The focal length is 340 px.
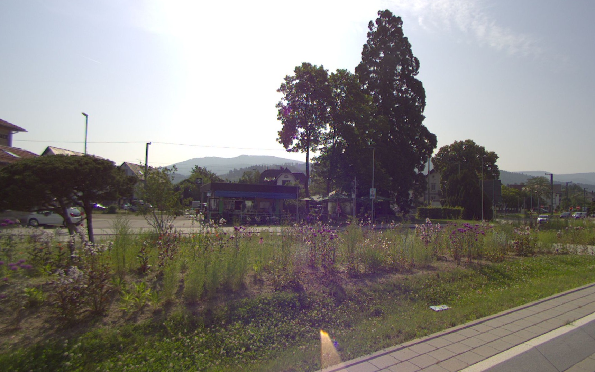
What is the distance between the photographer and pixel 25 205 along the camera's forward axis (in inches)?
282

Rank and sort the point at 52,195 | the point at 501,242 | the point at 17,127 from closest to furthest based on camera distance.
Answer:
the point at 52,195 → the point at 501,242 → the point at 17,127

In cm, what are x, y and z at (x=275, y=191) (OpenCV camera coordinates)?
(-214, 49, 3283)

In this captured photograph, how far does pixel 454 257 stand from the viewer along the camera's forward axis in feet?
24.6

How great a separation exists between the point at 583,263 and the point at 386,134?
43357mm

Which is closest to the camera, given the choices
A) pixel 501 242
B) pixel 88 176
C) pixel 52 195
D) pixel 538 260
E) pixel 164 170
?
pixel 52 195

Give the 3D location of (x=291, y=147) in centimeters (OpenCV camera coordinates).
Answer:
(-72, -418, 3866)

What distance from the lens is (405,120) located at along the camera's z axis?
1788 inches

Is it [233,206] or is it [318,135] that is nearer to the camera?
[233,206]

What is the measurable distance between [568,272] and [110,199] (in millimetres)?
9081

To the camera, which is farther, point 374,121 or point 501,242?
point 374,121

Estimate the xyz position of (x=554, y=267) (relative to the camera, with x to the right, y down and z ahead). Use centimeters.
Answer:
(553, 168, 721)

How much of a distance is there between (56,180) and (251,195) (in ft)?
93.7

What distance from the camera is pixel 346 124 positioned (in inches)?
1335

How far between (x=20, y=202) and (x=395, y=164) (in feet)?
138

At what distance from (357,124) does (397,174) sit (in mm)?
11467

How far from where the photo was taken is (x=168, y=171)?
13217mm

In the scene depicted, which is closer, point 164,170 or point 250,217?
point 164,170

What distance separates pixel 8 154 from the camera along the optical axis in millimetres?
25546

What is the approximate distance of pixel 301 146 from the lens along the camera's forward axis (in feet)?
123

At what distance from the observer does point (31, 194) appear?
601cm

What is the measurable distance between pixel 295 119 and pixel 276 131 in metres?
3.27

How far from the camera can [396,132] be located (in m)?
45.5
